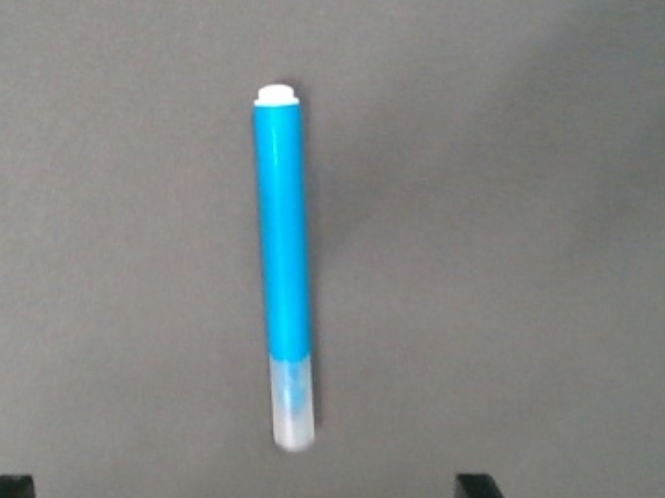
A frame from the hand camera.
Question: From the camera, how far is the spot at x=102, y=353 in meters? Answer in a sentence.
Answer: That's 0.261 m.

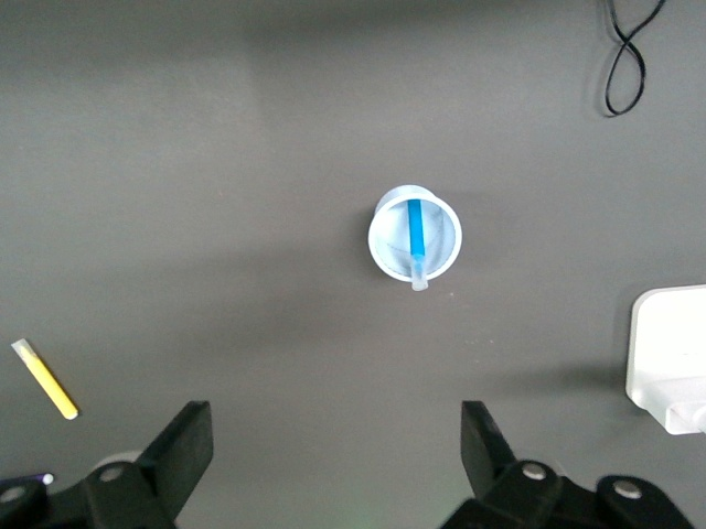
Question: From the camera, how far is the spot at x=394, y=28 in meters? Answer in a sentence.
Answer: That's 0.453 m.

